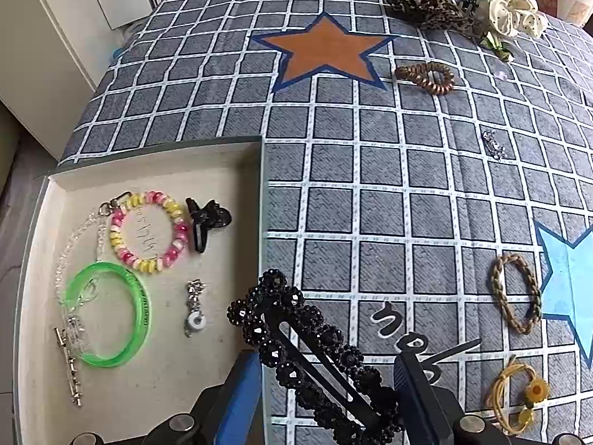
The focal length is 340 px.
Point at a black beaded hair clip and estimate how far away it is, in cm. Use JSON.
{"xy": [273, 303], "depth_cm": 12.3}
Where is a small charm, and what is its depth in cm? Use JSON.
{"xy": [196, 321], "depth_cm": 21.9}
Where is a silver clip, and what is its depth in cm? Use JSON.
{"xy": [59, 333], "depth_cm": 20.9}
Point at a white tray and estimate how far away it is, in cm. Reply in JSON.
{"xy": [126, 400], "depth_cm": 20.3}
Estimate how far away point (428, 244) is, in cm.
24.9
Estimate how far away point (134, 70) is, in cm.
29.0
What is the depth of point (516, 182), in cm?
27.0
